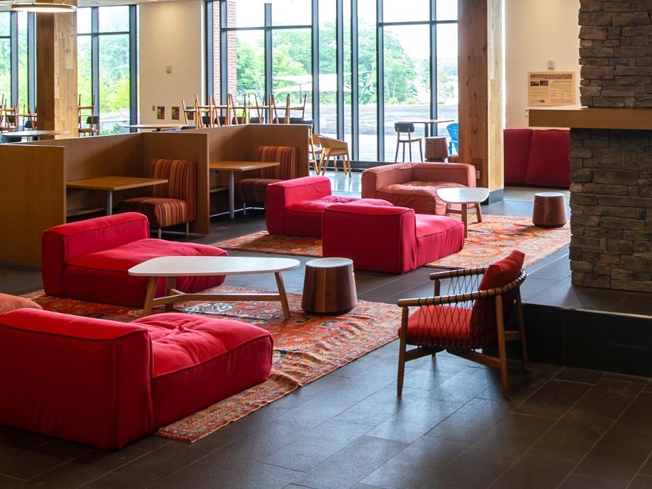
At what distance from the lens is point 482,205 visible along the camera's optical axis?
39.2 feet

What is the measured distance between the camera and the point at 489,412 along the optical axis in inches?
181

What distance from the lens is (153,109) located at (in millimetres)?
19467

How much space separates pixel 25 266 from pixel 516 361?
4.81 metres

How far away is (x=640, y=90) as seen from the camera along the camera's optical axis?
18.7 feet

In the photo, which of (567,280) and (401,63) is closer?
(567,280)

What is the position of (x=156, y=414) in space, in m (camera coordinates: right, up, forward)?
(-0.77, -0.78, 4.34)

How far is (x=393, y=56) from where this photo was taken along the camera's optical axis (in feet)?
55.5

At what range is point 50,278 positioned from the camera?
7.11 meters

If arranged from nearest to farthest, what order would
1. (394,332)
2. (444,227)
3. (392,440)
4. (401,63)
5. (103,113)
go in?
(392,440)
(394,332)
(444,227)
(401,63)
(103,113)

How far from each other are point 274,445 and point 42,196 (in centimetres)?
505

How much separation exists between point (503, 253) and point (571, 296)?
295 cm

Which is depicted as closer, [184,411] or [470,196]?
[184,411]

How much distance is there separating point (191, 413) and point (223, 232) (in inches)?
222

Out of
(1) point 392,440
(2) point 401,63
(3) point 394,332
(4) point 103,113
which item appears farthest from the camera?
(4) point 103,113

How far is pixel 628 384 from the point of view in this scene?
503cm

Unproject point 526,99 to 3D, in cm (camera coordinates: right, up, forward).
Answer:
(315, 229, 1489)

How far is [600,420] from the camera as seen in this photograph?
4480 millimetres

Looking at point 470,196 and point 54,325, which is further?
point 470,196

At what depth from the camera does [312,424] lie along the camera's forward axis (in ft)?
14.6

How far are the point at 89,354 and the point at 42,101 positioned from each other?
1003 centimetres

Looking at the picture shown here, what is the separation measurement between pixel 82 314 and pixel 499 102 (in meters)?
7.17

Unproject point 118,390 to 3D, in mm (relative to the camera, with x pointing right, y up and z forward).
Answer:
(-903, -636, 4121)
